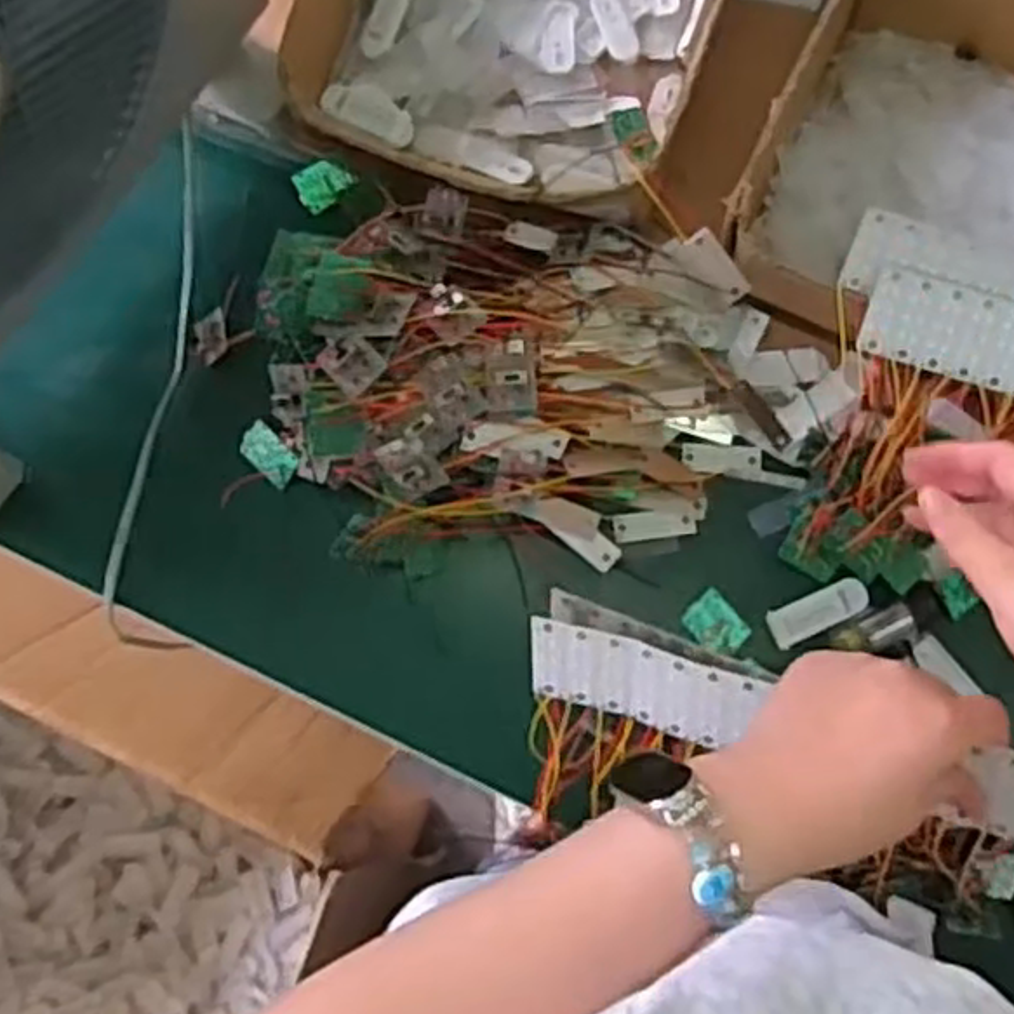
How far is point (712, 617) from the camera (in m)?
0.624
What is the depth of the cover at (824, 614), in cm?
63.4
